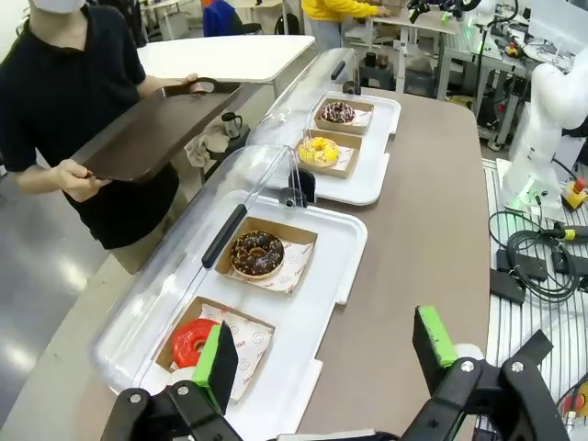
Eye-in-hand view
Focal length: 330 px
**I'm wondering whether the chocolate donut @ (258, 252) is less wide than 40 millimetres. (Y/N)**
N

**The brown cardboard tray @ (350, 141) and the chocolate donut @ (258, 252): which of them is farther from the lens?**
The brown cardboard tray is the farther one.

